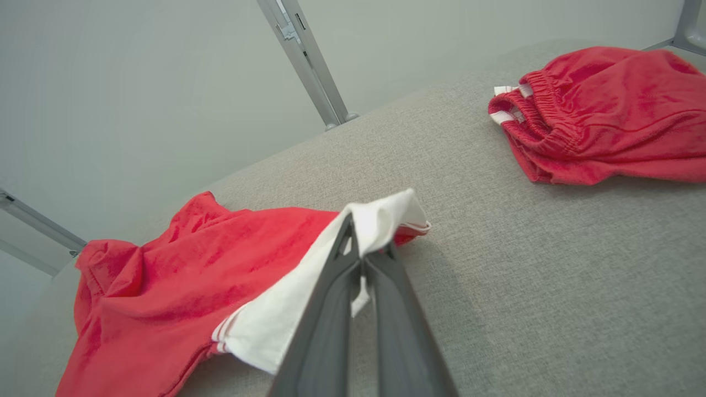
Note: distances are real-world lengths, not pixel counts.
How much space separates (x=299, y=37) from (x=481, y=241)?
1.907 feet

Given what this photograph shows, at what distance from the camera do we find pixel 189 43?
1.764ft

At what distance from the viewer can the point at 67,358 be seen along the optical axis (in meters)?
0.299

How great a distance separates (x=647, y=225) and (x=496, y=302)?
0.111 m

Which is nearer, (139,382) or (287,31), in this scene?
(139,382)

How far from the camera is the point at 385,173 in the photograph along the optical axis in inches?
11.45

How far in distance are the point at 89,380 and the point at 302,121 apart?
0.614 m

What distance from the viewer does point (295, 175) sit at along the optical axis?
36.3 cm

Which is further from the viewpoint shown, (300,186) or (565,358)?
(300,186)

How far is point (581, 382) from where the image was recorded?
0.447 ft

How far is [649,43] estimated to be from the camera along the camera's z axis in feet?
2.320

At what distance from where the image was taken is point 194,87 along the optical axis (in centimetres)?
60.0

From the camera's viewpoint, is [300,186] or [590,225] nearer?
[590,225]

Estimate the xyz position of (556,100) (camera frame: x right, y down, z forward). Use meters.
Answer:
(0.177, -0.085, 0.230)

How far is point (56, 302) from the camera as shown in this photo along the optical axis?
1.344ft

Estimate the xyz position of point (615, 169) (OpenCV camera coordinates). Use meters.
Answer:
(0.178, -0.019, 0.176)

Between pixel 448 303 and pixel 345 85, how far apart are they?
61.0 centimetres
